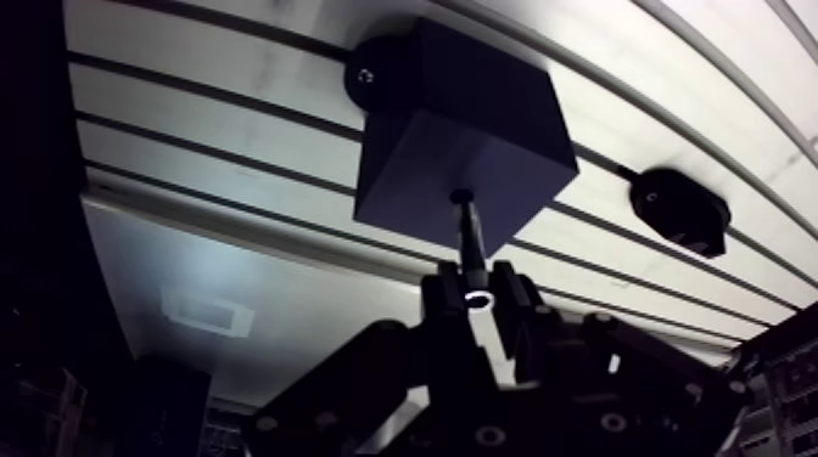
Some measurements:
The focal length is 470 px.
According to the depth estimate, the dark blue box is 171 millimeters from the camera.
